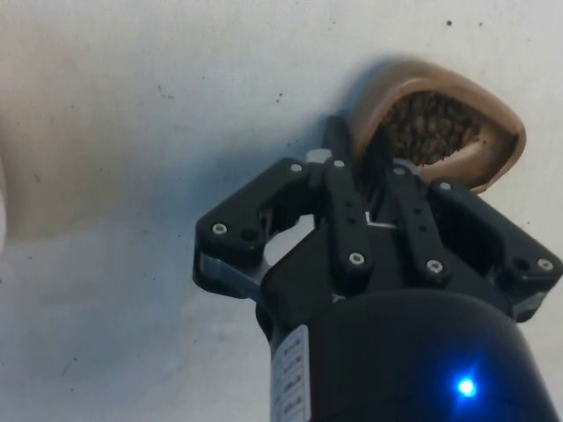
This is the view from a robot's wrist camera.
Q: Estimate how far from the lens pixel (x=421, y=30) is. I need it in centimetres. Answer in JSON.
A: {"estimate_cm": 23.9}
Q: need distance pixel (x=28, y=241) to pixel (x=86, y=109)
I need it in centimetres. Answer in JSON.
A: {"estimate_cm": 8.2}
Q: How far away does pixel (x=28, y=241) sit from the point where this was shot? I need it in centimetres. Answer in JSON.
A: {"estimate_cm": 27.2}
Q: What's the z-distance of pixel (x=58, y=333) from the camera? I need it in centimetres. Answer in JSON.
A: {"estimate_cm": 31.7}
Q: I need the actual distance from pixel (x=58, y=333) to pixel (x=117, y=169), not the on-screen one. I need it in centimetres. Answer in JSON.
A: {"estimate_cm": 12.2}
Q: Let me know the depth of pixel (x=433, y=38). I need it in centimetres. Answer in JSON.
A: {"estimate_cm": 24.2}
Q: Could you tell me how far apart pixel (x=433, y=38) and pixel (x=421, y=30) really are? I need it in centimetres. Answer in JSON.
A: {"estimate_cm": 0.7}
Q: If I'm looking through this camera, how far away is pixel (x=117, y=169)? I need it in centimetres. Answer in JSON.
A: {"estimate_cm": 25.6}
